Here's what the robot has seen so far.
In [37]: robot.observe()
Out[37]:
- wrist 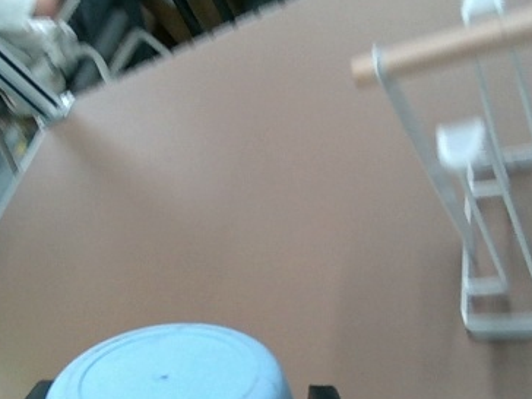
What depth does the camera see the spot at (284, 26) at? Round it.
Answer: ~72 cm
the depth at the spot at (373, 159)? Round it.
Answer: ~50 cm
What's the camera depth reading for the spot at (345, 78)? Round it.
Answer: ~59 cm
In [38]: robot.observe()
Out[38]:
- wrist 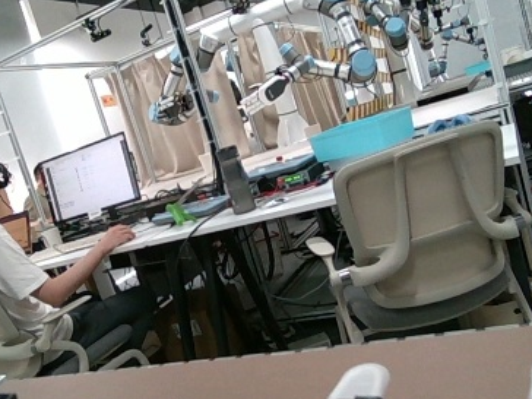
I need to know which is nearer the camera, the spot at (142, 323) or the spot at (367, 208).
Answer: the spot at (367, 208)
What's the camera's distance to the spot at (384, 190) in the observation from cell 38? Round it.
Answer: ~140 cm
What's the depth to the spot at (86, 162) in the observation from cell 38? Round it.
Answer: ~258 cm
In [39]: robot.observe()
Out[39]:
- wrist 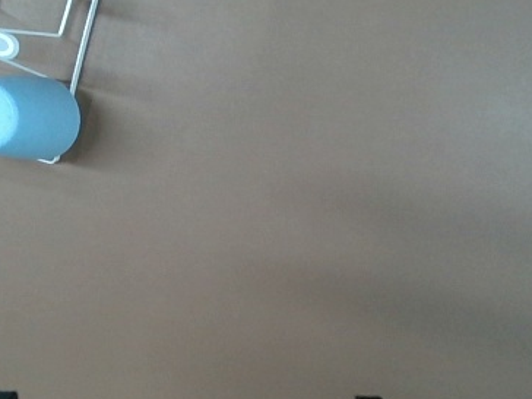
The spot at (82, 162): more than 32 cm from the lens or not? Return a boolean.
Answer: true
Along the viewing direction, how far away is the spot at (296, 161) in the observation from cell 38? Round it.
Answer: ~214 cm
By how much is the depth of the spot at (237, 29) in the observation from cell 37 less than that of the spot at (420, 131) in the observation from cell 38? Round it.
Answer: 139 cm
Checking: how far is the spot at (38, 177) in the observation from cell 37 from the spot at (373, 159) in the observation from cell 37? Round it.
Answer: ~57 cm
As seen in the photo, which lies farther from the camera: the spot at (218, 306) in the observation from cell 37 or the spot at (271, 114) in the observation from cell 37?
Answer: the spot at (271, 114) in the observation from cell 37
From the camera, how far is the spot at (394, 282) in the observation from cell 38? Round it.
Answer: ~148 cm
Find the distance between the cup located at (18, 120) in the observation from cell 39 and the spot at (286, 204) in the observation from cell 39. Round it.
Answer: ~28 cm
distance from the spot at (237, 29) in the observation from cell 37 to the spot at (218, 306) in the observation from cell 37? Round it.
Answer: ~44 cm
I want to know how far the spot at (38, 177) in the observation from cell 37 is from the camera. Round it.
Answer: ~85 cm
